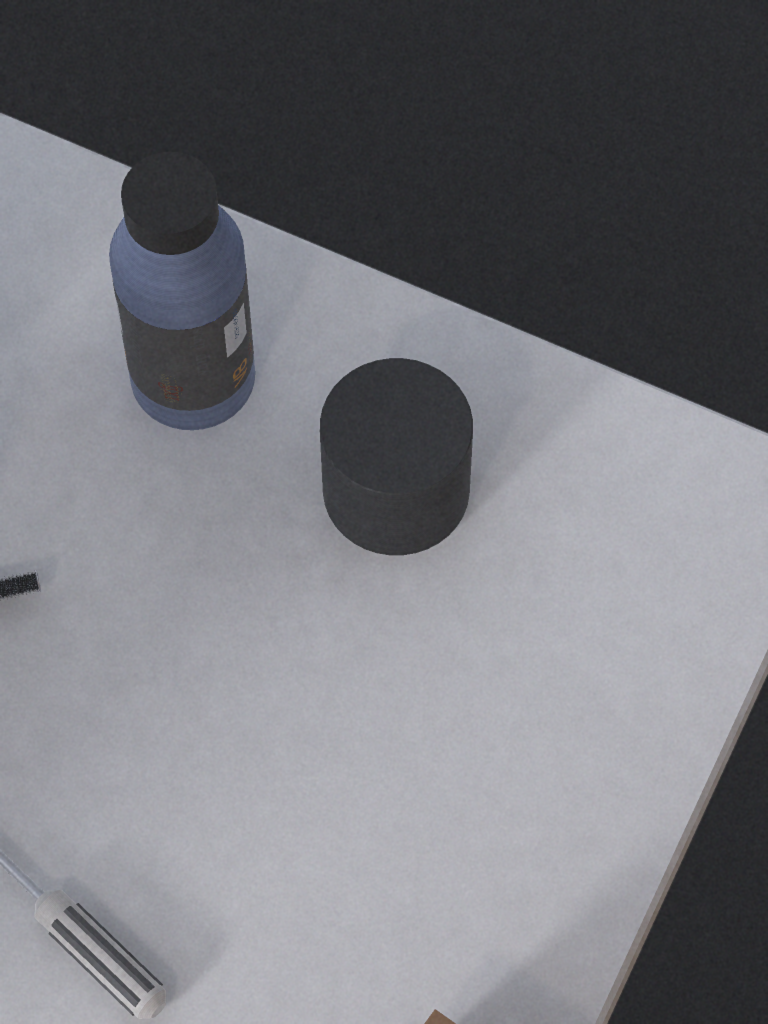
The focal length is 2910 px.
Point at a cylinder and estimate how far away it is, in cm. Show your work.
Pixel: (396, 456)
Edge pixels: (396, 358), (396, 554)
Size in pixels = 554 - 358 = 196 px
Physical size ≈ 6.8 cm
Depth = focal length · physical size / size in pixels = 2910 · 6.8 / 196 = 101.0 cm
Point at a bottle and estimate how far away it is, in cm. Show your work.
Pixel: (182, 295)
Edge pixels: (115, 297), (247, 283)
Size in pixels = √((247 - 115)² + (297 - 283)²) = 133 px
Physical size ≈ 4.3 cm
Depth = focal length · physical size / size in pixels = 2910 · 4.3 / 133 = 94.1 cm
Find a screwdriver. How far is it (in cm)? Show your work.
Pixel: (93, 947)
Edge pixels: (63, 948), (92, 917)
Size in pixels = √((92 - 63)² + (948 - 917)²) = 42 px
Physical size ≈ 1.3 cm
Depth = focal length · physical size / size in pixels = 2910 · 1.3 / 42 = 90.1 cm
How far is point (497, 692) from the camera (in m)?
0.969
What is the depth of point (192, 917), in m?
0.936
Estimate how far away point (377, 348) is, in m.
1.025
